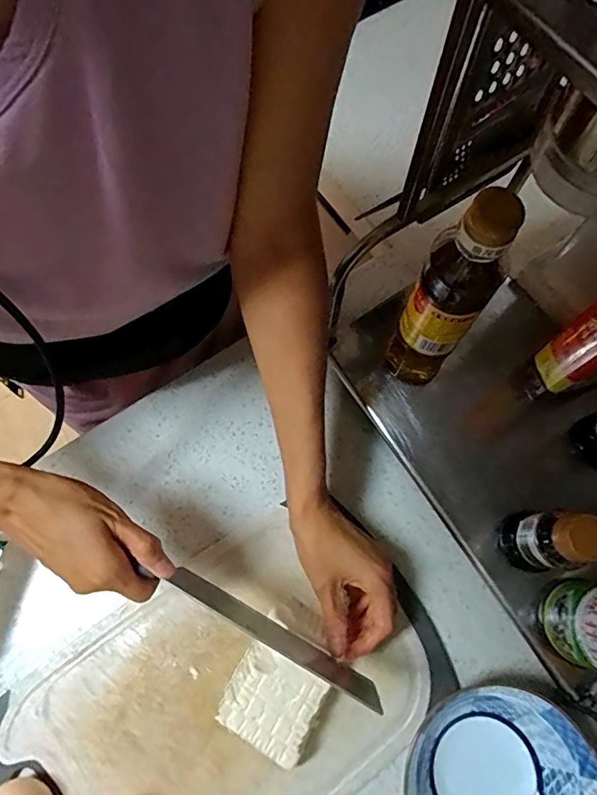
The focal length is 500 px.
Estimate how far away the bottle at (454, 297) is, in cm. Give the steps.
Edges: (504, 188), (409, 383)
True span ~ 16.6 cm
Span in the image = sqrt((504 - 409)**2 + (383 - 188)**2) = 217 px
Distance from the camera = focal length * true span / span in the image = 500 * 16.6 / 217 = 38.2 cm
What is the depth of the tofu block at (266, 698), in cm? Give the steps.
Edges: (230, 678), (315, 727)
True span ~ 8.4 cm
Span in the image = sqrt((315 - 230)**2 + (727 - 678)**2) = 98 px
Distance from the camera = focal length * true span / span in the image = 500 * 8.4 / 98 = 42.9 cm
